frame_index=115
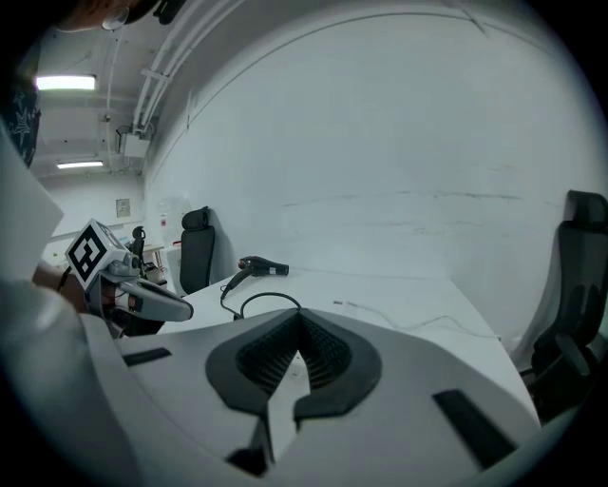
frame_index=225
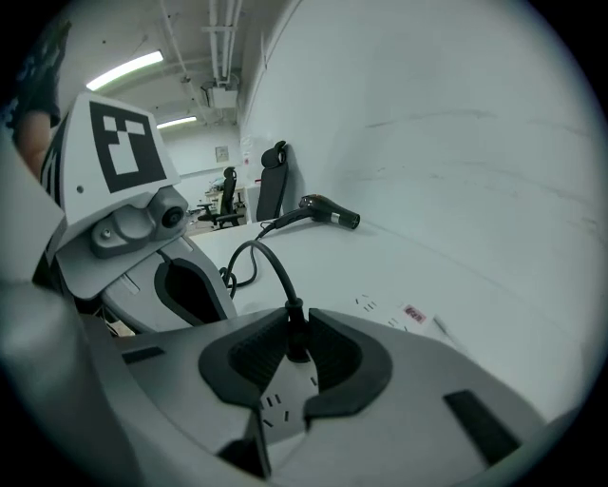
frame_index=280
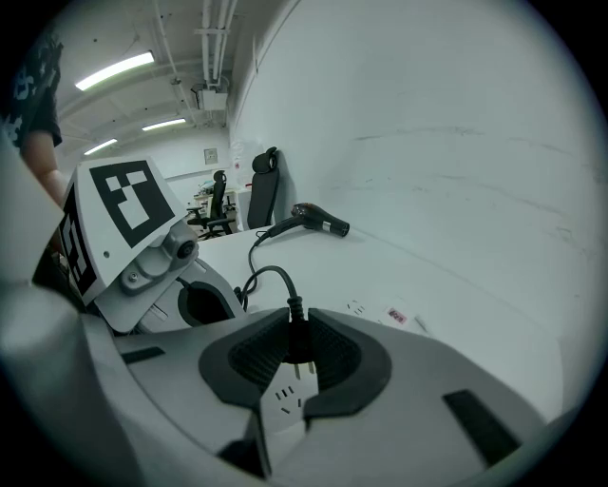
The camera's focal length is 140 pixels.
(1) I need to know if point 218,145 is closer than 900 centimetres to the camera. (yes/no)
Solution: yes
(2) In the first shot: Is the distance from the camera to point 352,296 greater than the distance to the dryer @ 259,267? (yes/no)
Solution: no
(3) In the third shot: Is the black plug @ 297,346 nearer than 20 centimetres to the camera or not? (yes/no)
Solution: yes
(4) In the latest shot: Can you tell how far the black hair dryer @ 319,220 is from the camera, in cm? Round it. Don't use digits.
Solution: forty-seven centimetres
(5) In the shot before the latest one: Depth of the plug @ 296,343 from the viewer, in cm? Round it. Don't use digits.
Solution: ten centimetres
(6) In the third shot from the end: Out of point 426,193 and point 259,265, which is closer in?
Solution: point 426,193
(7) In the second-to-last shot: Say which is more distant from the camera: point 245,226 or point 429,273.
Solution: point 245,226
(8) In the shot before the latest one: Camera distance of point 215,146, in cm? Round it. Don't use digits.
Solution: four hundred four centimetres
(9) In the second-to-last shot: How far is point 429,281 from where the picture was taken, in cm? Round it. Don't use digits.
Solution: twenty centimetres
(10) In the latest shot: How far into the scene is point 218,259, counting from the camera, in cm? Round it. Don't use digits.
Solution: thirty-six centimetres
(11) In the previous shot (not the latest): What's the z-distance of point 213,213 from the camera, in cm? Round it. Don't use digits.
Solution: two hundred thirteen centimetres
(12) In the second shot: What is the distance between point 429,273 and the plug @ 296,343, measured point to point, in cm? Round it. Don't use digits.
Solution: twenty-seven centimetres
